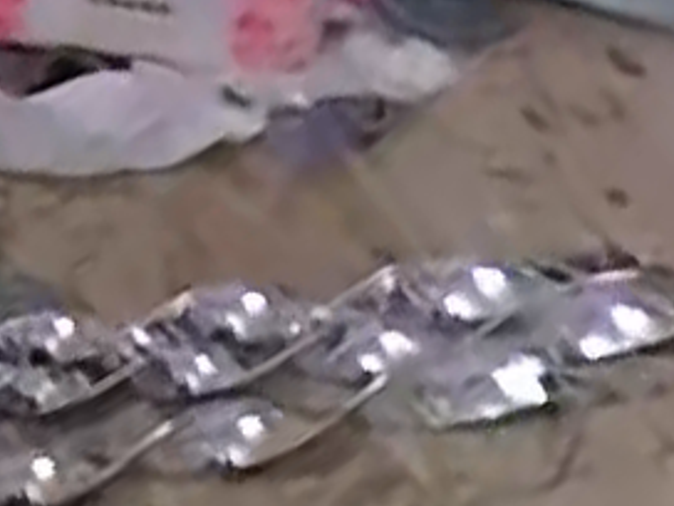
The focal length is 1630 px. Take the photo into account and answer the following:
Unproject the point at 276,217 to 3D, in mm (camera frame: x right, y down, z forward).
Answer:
(-22, -13, 587)

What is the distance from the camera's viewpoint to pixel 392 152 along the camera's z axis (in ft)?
1.965

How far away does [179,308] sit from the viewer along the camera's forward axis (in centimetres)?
49.0

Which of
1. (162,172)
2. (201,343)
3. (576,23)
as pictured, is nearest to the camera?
(201,343)

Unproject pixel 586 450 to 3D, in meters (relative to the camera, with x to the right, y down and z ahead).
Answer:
(0.075, 0.059, 0.505)

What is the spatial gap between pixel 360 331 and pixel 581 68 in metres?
0.203

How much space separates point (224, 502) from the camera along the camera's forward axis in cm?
46.5

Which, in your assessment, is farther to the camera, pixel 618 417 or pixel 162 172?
pixel 162 172

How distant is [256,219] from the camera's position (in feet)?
1.917

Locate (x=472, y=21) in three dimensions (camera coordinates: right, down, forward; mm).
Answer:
(58, -99, 699)

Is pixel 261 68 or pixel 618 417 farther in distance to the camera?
pixel 261 68

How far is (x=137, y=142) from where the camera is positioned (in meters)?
0.572

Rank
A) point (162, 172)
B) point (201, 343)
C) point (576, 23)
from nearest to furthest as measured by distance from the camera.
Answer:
point (201, 343)
point (162, 172)
point (576, 23)

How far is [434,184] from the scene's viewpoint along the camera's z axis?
23.47 inches

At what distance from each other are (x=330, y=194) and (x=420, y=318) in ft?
0.350

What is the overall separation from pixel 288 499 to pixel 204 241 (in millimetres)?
134

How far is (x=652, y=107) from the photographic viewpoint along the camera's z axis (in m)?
0.647

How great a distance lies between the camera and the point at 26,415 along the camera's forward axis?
1.572 ft

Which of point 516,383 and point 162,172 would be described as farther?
point 162,172

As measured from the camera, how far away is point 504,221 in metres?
0.588

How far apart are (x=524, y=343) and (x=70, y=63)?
0.664 ft

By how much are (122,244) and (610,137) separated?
19.3 cm

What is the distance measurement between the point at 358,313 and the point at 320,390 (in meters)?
0.026
